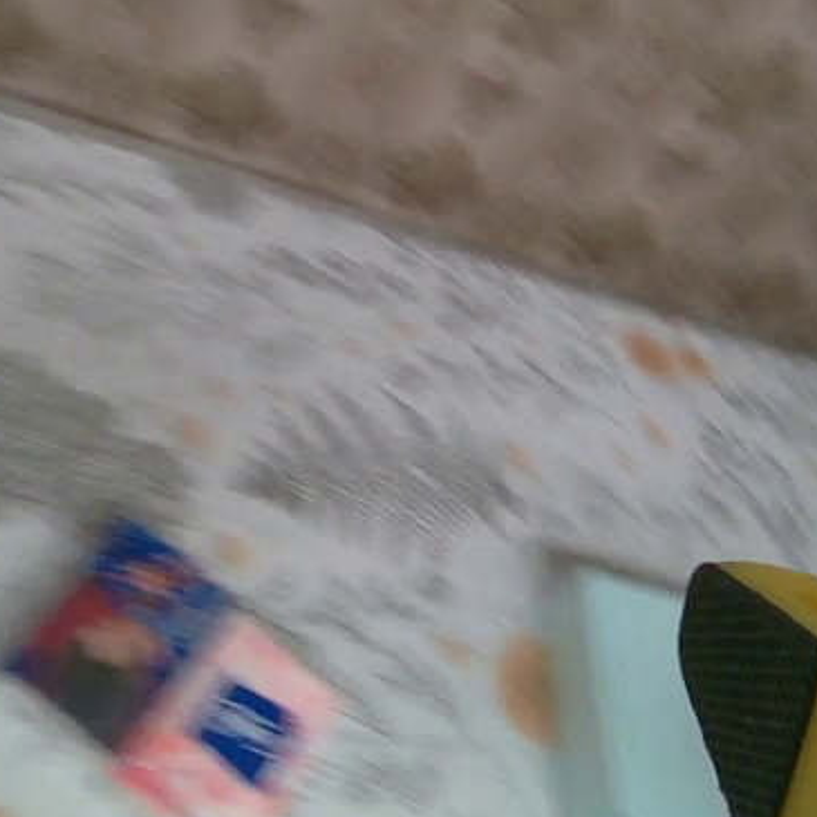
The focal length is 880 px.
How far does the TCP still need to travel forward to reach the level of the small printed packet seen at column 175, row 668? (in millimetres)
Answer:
about 148 mm
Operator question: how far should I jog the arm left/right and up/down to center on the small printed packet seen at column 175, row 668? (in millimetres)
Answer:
46 mm to the left / 183 mm down
